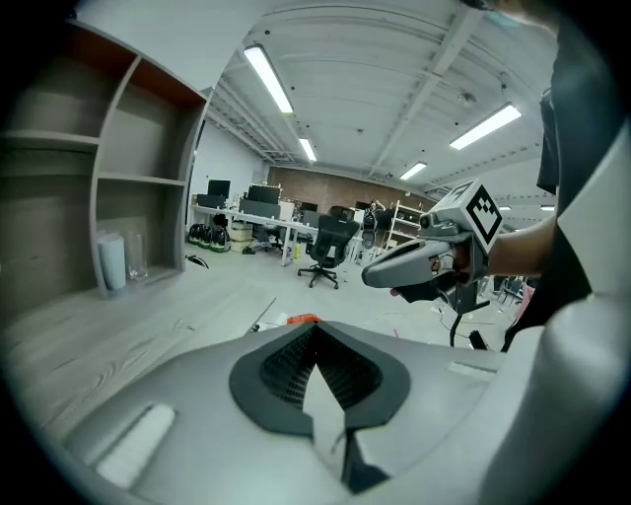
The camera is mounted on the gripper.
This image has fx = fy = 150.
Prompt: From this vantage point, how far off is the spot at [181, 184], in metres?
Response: 0.33 metres

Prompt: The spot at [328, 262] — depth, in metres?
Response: 2.00 metres

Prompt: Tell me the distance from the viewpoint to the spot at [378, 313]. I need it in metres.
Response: 1.68 metres

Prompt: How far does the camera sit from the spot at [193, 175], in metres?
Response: 2.54 metres

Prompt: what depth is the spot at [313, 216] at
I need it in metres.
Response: 2.30 metres

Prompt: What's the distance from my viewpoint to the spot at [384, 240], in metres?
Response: 4.72 metres

